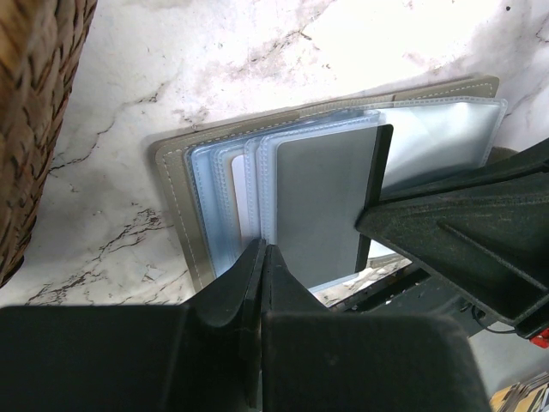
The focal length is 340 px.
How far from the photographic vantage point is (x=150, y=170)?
127mm

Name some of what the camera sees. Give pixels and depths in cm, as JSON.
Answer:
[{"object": "grey card", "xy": [322, 207], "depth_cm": 15.3}, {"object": "whitish card", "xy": [244, 202], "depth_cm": 13.9}]

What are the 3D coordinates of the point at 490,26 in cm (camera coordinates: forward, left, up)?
(15.3, -9.8, 8.5)

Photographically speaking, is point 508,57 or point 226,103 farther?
point 508,57

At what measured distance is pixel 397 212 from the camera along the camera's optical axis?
0.508 feet

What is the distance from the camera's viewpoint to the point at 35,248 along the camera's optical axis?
125 mm

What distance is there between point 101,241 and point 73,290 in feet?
0.09

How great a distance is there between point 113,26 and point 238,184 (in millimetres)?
65

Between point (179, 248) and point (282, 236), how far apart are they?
4.6 cm

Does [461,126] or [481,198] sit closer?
[481,198]

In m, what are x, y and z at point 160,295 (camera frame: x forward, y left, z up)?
(0.160, 0.055, -0.041)

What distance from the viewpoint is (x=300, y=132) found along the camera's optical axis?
0.13m

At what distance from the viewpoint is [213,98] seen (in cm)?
12.2

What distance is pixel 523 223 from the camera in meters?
0.14

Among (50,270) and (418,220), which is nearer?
(50,270)

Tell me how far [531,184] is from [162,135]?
0.471ft

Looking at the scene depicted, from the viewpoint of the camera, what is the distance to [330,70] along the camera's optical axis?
135 millimetres

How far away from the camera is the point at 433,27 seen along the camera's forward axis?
142 mm
